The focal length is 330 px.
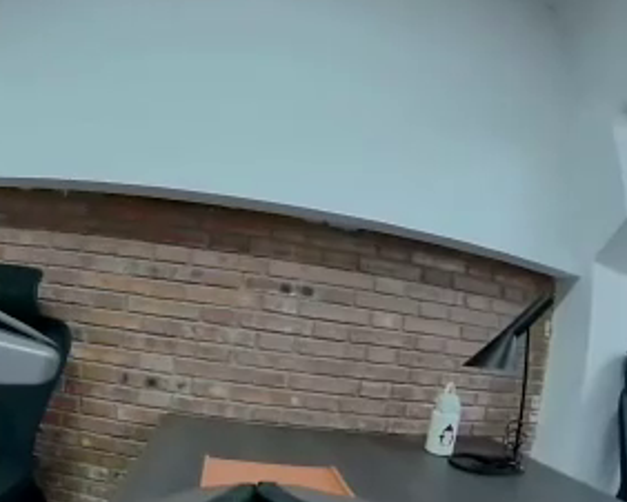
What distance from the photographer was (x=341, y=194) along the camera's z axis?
1.05m

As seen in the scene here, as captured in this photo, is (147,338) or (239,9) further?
(239,9)

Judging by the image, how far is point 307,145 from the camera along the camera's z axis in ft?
3.46

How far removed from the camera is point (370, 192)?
1071 millimetres

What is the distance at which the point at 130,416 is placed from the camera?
2.922ft

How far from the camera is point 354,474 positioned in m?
0.70

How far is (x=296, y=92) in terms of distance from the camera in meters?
1.08

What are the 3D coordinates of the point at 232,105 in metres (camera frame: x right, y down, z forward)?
(-0.241, -0.464, 1.023)

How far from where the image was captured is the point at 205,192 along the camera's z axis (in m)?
0.96

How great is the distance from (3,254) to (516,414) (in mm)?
2089

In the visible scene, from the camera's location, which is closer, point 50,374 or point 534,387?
point 50,374

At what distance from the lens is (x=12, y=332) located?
0.558 feet

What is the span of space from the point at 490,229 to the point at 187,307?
1.06m

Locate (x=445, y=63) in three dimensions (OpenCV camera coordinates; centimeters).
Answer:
(52.3, -73.8, 126.2)

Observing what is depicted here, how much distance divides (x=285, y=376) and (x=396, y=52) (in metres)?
1.23

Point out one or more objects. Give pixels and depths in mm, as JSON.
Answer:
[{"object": "white bottle", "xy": [443, 416], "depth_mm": 945}, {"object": "orange strip", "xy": [276, 474], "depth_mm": 506}]

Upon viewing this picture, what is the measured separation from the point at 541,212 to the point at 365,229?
2.362 feet

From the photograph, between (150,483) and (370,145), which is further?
(370,145)
